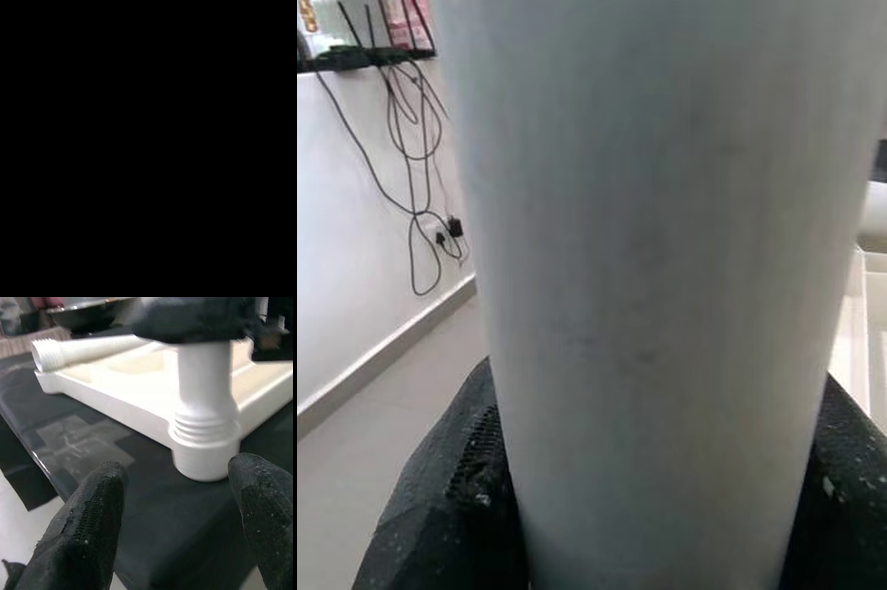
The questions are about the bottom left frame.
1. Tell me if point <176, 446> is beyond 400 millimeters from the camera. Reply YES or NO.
NO
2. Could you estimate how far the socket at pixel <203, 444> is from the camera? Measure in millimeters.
165 millimeters
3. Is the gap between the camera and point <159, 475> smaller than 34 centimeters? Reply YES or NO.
YES
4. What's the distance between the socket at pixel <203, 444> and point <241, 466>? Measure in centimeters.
8.0 centimeters
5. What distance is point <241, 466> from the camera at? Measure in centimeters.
8.6 centimeters
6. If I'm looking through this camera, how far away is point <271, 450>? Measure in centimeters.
19.5 centimeters
